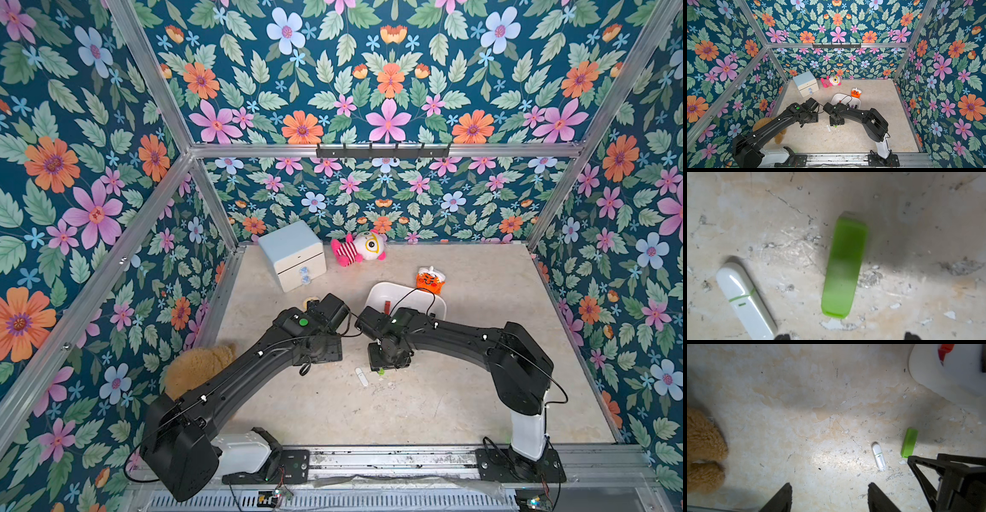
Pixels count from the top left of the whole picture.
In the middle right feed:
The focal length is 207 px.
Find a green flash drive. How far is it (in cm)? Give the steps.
Location: (842, 266)
Edges: (832, 317), (854, 218)
Size in the image = √((854 − 832)² + (317 − 218)²) = 101 px
Physical size ≈ 5.6 cm
Distance from the camera = focal length × physical size / size in the image = 207 × 5.6 / 101 = 11.5 cm
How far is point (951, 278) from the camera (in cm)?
11.9
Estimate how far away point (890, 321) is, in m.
0.132
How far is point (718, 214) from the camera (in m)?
0.117
